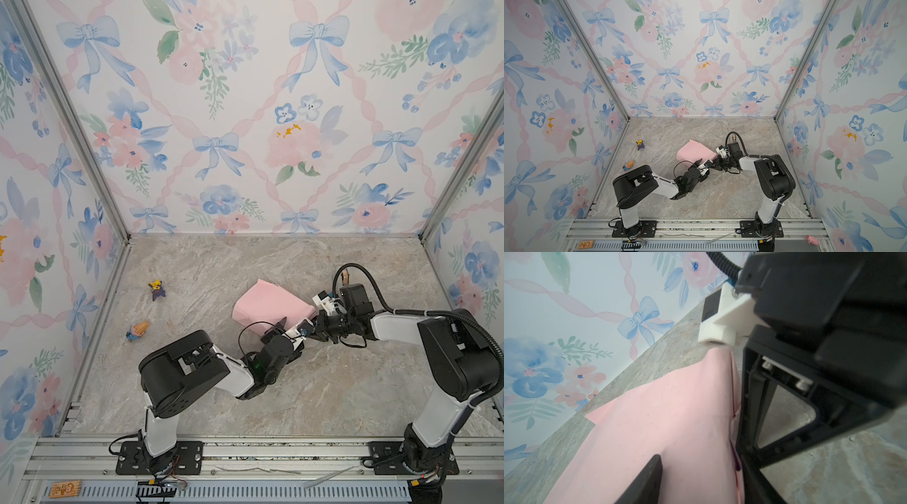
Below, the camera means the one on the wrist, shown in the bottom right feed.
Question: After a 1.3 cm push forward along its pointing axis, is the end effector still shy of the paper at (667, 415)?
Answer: yes

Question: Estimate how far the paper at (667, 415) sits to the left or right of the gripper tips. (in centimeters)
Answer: left: 3.0 cm

